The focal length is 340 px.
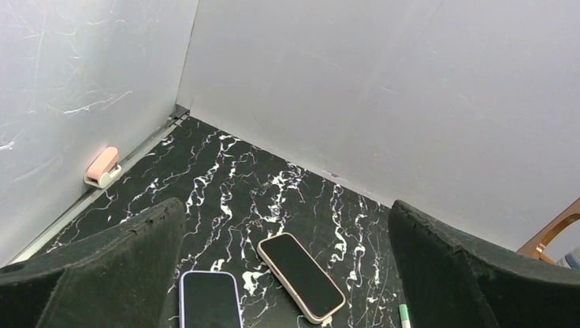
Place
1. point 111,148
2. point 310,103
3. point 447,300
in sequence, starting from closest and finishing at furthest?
point 447,300
point 111,148
point 310,103

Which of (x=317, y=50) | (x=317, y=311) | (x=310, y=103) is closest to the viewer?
(x=317, y=311)

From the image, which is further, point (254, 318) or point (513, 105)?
point (513, 105)

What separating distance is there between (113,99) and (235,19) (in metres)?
0.30

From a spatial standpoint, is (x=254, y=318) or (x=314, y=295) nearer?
(x=254, y=318)

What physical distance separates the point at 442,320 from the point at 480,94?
69.0cm

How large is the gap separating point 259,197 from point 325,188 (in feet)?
0.58

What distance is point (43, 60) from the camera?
0.34 meters

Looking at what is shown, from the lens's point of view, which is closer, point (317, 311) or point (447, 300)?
point (447, 300)

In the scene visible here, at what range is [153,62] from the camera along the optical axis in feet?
1.93

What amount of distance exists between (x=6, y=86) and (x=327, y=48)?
52.3 centimetres

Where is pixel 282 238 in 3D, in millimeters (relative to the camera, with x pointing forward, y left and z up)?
(566, 12, -124)

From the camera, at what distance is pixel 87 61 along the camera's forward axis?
0.41 metres

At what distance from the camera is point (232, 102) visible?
2.521ft

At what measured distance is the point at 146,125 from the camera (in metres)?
0.67

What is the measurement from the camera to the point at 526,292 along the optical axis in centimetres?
6.3

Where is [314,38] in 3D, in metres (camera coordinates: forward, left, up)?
(0.674, -0.048, 0.249)

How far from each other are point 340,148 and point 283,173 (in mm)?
146

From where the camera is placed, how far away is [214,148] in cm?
71.4

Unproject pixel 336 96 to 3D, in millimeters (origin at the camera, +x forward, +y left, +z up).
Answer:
(722, -99, 143)

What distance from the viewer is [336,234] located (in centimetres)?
64.8

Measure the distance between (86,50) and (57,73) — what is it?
4.7 centimetres

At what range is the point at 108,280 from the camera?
0.289 feet
